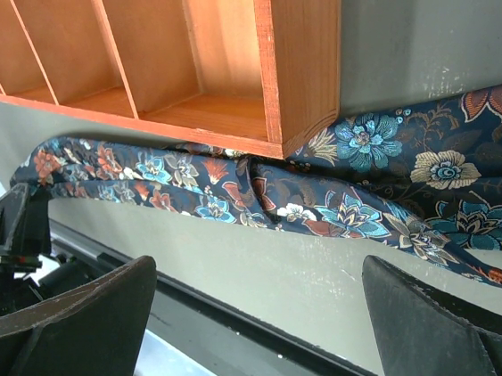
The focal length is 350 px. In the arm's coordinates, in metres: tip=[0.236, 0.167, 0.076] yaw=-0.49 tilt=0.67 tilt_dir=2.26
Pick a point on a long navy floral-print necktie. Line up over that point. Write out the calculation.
Long navy floral-print necktie: at (437, 180)
Going straight down, the gripper lands at: (316, 210)
Gap right in the image ~ 0.050 m
Gap up in the image ~ 0.030 m
Image right, in the arm's axes = (cos(yaw), sin(yaw)) = (cos(-0.49), sin(-0.49)) = (0.882, -0.471)
Image up, in the arm's axes = (-sin(yaw), cos(yaw)) = (0.471, 0.882)
Move = gap right * image right + gap up * image up = 0.050 * (0.882, -0.471) + 0.030 * (0.471, 0.882) = (0.058, 0.003) m
Target = tip + move = (0.236, 0.167) + (0.058, 0.003) = (0.294, 0.170) m
Distance to move = sqrt(0.058**2 + 0.003**2) = 0.058 m
Lined up already (within 0.02 m)? 0.058 >= 0.02, so no
